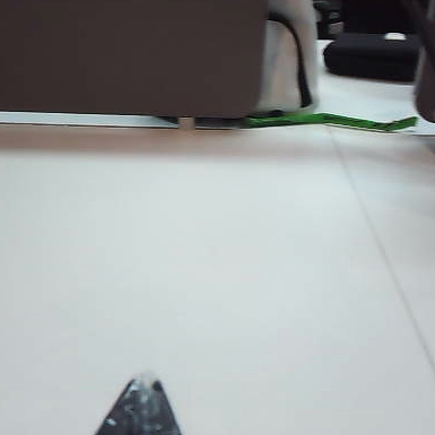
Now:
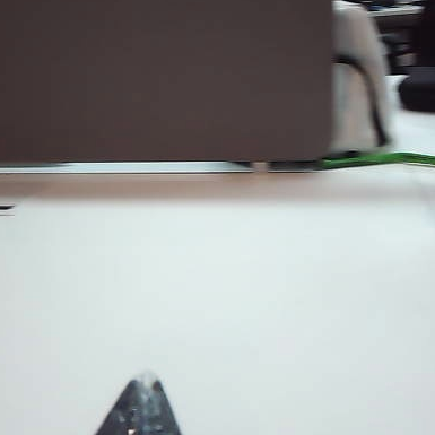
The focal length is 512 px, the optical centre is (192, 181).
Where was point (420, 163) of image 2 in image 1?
[340, 124]
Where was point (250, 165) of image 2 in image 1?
[176, 120]
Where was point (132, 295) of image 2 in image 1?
[44, 249]
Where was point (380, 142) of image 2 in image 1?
[304, 103]
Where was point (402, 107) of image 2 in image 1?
[327, 71]
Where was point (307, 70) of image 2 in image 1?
[236, 24]
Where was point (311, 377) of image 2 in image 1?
[221, 328]
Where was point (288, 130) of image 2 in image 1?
[215, 86]
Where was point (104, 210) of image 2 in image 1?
[19, 162]
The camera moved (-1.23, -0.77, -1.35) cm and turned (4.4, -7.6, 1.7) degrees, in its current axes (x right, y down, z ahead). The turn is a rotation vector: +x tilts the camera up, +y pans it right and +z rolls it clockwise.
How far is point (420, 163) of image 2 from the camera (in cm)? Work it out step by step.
In image 1: (340, 124)
Lens distortion: small
Without the rotation = (340, 124) rotated by (-4.4, 7.6, -1.7) degrees = (415, 156)
Disparity in y = 156 − 163 = -7 px, too small to triangulate
Depth by eye ≈ 71.8 cm
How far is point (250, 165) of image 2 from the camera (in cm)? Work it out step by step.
In image 1: (176, 120)
Lens distortion: small
Without the rotation = (176, 120) rotated by (-4.4, 7.6, -1.7) degrees = (243, 159)
Disparity in x = 243 − 250 = -7 px, too small to triangulate
Depth by eye ≈ 75.8 cm
